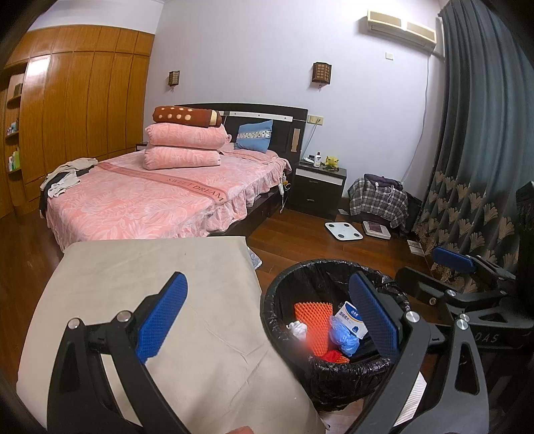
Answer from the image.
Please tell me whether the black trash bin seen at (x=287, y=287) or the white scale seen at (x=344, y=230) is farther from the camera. the white scale
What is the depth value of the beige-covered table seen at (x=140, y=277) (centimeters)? 40.1 centimeters
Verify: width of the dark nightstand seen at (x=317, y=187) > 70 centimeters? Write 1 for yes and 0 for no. 0
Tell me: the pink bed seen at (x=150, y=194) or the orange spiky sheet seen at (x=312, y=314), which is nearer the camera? the orange spiky sheet
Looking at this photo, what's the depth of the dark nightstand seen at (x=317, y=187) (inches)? 74.3 inches
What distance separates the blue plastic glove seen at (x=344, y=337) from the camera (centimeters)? 39.1 centimeters
